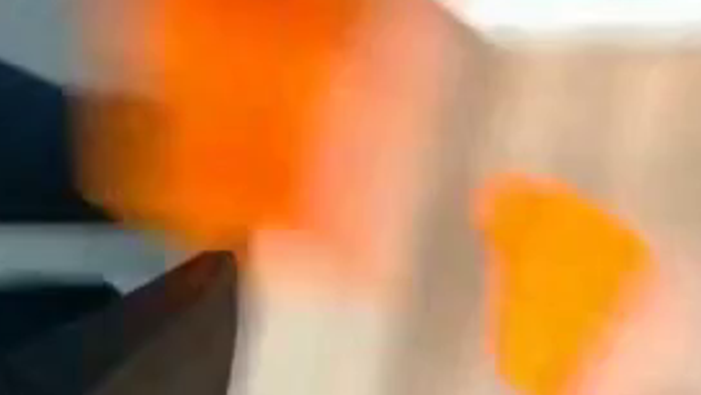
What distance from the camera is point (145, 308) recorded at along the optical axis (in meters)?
0.090

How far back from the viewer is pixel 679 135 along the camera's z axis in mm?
292

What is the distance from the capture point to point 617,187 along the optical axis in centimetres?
29.7

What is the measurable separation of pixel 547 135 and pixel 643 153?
0.037m

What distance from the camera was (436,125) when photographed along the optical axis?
336mm

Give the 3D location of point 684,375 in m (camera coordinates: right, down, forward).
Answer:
(0.111, 0.059, 0.272)

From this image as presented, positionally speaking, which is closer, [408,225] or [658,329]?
[658,329]

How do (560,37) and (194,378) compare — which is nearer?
(194,378)

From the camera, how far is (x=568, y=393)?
0.941ft

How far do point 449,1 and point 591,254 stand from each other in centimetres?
9.6

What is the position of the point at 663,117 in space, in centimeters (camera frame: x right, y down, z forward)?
(11.5, -2.9, 29.6)

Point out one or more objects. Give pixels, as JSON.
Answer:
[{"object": "held orange block", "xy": [225, 32]}]

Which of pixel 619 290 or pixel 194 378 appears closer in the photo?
pixel 194 378

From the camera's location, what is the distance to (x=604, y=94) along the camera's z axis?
1.012ft

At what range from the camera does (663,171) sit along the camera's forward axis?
0.291 m

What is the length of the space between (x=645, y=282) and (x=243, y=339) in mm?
160

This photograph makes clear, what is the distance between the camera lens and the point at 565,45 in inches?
12.31
